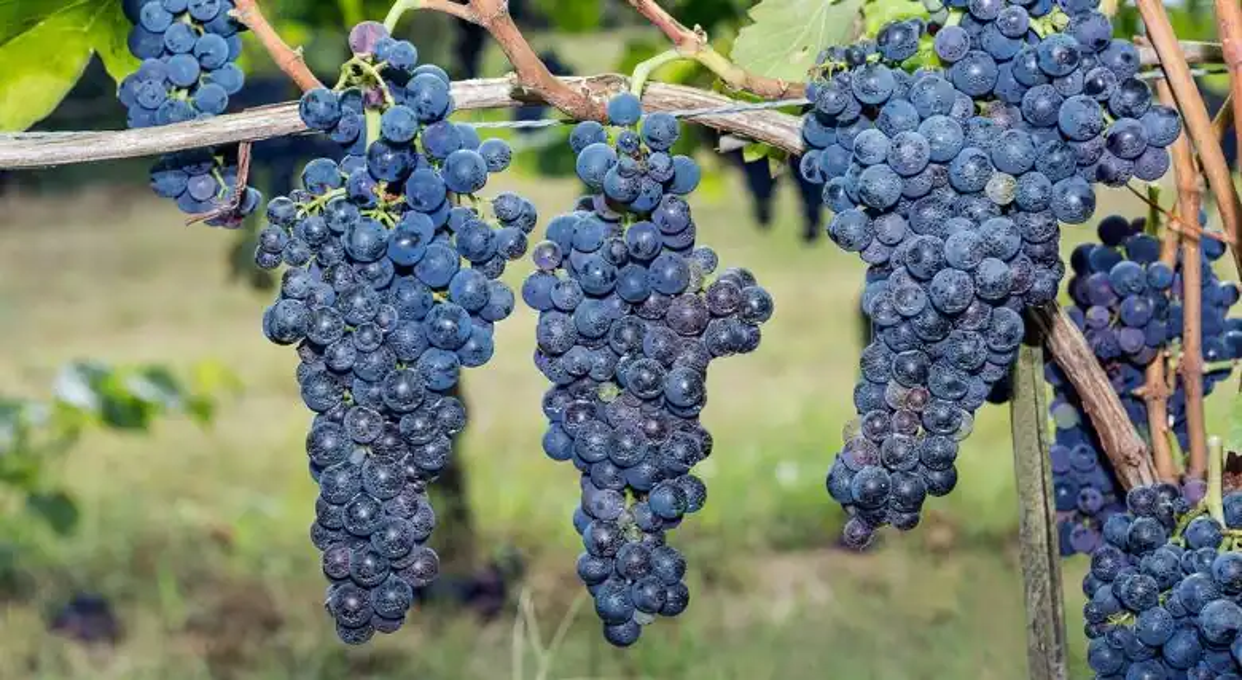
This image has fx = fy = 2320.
Depth reading at the grape cluster at (389, 320)? Answer: 83.1 centimeters
Give the depth of the surface at (403, 457) relative to the camera. Answer: 85.3 centimeters
Could you figure out which of the surface at (18, 50) and the surface at (851, 473) is farther away? Answer: the surface at (18, 50)
In this picture, how far from the camera is the surface at (354, 185)? Answer: 82.5 centimeters
How far is it from the grape cluster at (389, 320) over to the surface at (354, 185)? Answer: 5.0 centimeters
